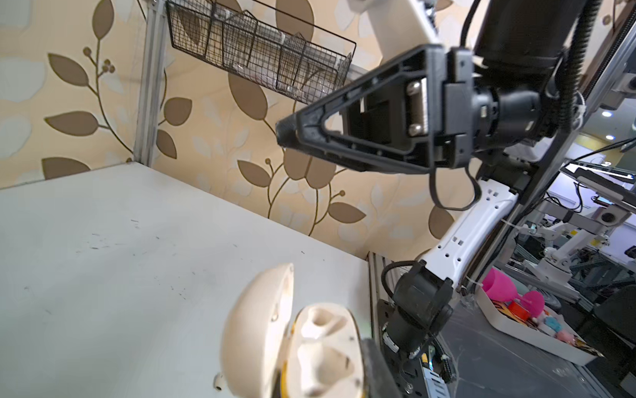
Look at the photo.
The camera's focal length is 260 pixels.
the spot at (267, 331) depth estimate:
0.068 metres
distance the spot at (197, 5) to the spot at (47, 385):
0.716 metres
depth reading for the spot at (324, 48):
0.621 metres
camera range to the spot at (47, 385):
0.258 metres
